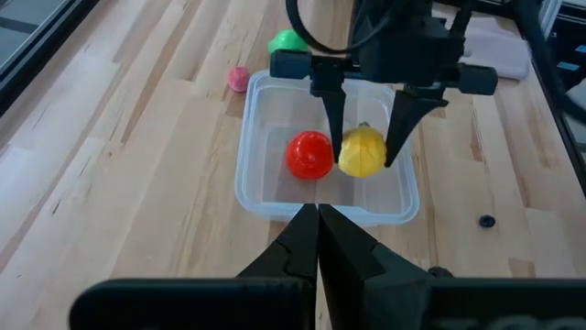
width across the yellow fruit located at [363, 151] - 4.2 centimeters.
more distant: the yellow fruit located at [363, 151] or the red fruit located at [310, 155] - The red fruit.
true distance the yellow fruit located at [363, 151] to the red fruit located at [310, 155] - 7.1 centimeters.
